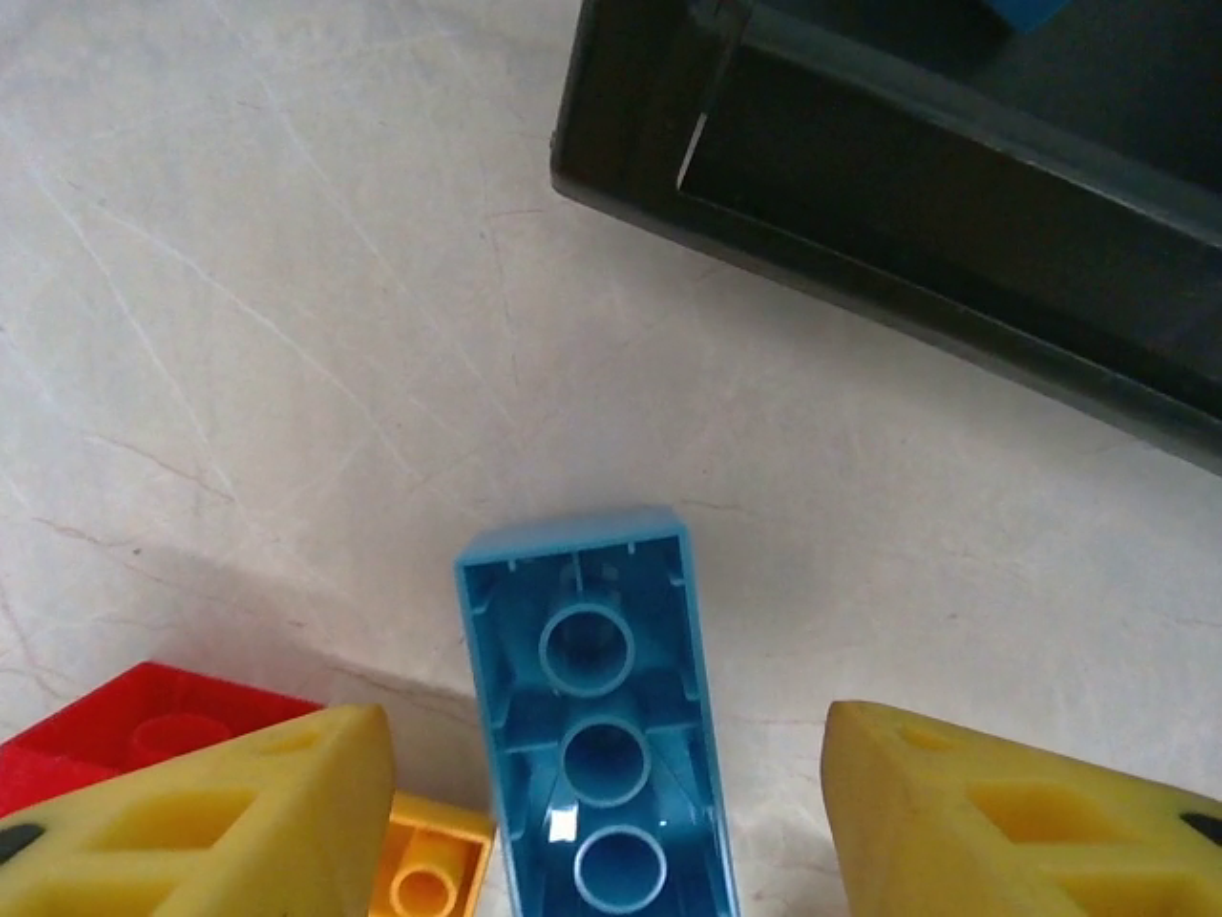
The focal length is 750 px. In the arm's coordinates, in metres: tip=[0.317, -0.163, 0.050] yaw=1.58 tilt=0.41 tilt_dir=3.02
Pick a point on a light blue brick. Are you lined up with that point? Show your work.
Light blue brick: at (598, 736)
Spot straight below the gripper: (602, 714)
Gap right in the picture ≈ 0.000 m
Gap up in the picture ≈ -0.005 m
Picture right, in the arm's axes = (cos(yaw), sin(yaw)) = (cos(1.58), sin(1.58)) = (-0.009, 1.000)
Picture up, in the arm's axes = (-sin(yaw), cos(yaw)) = (-1.000, -0.009)
Move = gap right × picture right + gap up × picture up = 0.000 × (-0.009, 1.000) + (-0.005) × (-1.000, -0.009) = (0.005, 0.000) m
Goal = tip + move = (0.317, -0.163) + (0.005, 0.000) = (0.322, -0.163) m
Length of the move = √(0.005² + 0.000²) = 0.005 m
Lined up (within 0.02 m)? 0.005 < 0.02, so yes
